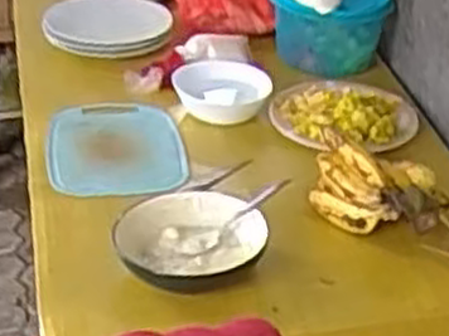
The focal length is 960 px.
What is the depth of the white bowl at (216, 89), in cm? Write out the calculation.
Endpoints: (173, 90), (273, 90)
Actual size ≈ 14.9 cm
Size in the image = 273 - 173 = 100 px
Depth = focal length × actual size / size in the image = 960 × 14.9 / 100 = 143.0 cm
